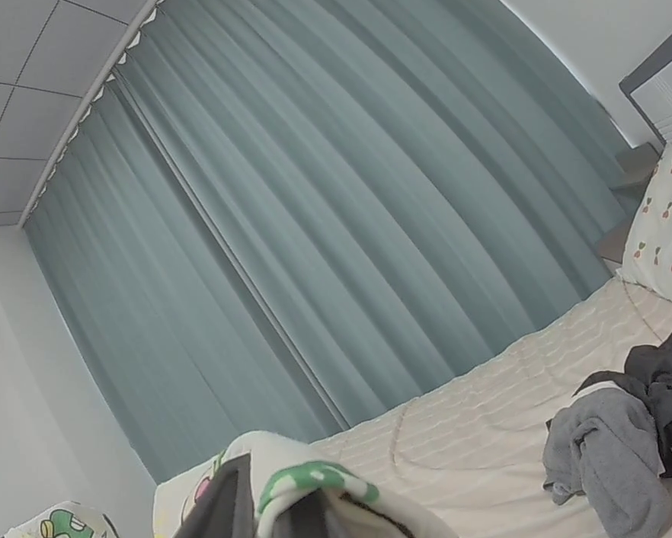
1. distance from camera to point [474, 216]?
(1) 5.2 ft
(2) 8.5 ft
(1)
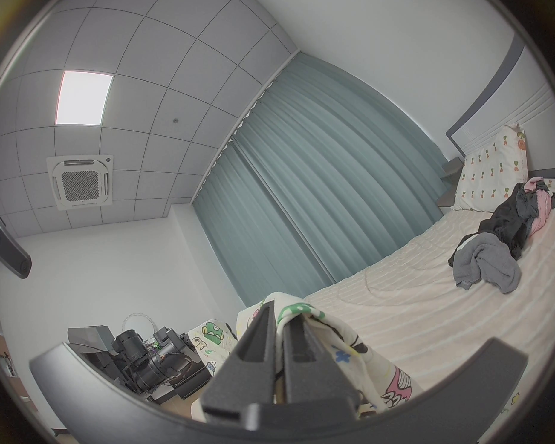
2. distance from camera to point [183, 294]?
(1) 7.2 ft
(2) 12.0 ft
(1)
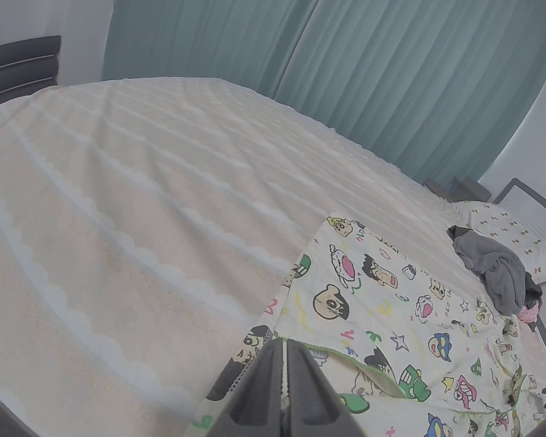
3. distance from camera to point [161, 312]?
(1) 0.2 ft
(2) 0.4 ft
(2)
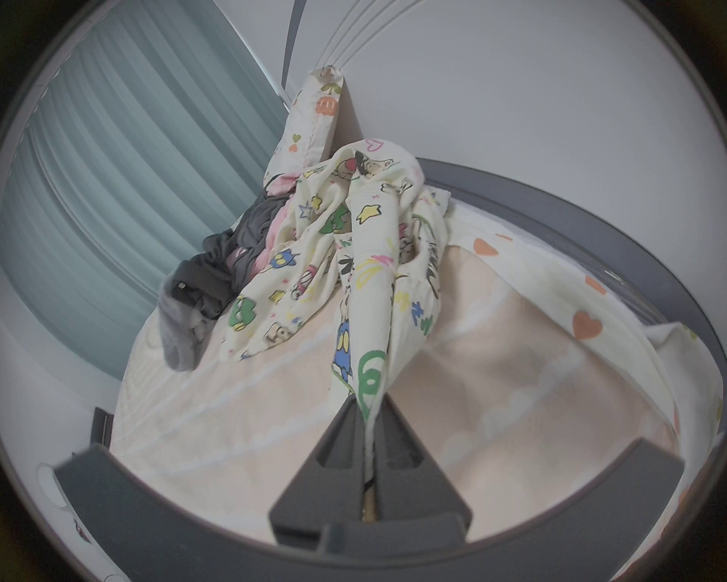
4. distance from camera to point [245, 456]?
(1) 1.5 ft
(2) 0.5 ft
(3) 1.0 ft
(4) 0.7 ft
(2)
